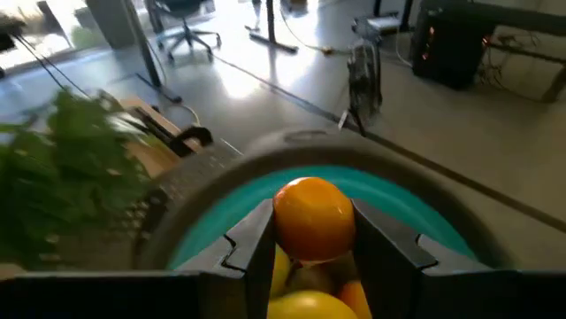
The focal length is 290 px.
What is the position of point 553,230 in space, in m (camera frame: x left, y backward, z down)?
(-1.243, -1.332, 0.335)

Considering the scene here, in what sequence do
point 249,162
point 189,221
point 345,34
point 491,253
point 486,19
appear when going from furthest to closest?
point 345,34, point 486,19, point 249,162, point 189,221, point 491,253

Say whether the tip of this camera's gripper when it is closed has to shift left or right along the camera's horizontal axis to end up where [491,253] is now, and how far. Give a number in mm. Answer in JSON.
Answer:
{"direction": "right", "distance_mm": 98}

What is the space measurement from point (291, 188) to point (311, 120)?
199.1 centimetres

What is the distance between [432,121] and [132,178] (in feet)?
6.804

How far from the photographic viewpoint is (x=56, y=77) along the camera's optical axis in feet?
8.587

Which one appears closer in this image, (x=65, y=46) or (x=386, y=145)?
(x=386, y=145)

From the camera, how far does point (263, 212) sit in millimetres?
90

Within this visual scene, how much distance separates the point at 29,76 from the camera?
8.775ft

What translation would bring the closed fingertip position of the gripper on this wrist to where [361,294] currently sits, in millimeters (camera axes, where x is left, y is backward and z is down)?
(-30, -50, 57)

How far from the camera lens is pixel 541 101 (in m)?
2.114

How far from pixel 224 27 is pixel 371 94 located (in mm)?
2485

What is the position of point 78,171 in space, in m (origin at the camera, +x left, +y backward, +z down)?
(0.184, -0.248, 0.010)

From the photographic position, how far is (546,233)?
4.339ft

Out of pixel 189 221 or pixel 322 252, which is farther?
pixel 189 221

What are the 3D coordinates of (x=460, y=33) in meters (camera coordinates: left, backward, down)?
(-1.303, -2.152, -0.959)

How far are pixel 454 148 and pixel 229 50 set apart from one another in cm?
234.3

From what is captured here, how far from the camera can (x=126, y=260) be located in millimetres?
239

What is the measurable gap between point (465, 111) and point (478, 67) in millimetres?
584

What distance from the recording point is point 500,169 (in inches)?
64.03

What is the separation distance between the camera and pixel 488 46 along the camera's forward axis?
214.9cm

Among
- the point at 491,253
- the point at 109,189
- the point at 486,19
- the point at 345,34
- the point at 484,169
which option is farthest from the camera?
the point at 345,34

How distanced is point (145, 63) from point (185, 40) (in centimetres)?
94.3

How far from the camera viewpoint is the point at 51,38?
2808mm

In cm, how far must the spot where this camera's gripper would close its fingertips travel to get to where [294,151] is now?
10.8

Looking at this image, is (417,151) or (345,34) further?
(345,34)

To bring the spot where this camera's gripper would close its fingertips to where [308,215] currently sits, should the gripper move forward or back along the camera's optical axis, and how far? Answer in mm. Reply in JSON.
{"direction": "back", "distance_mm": 23}
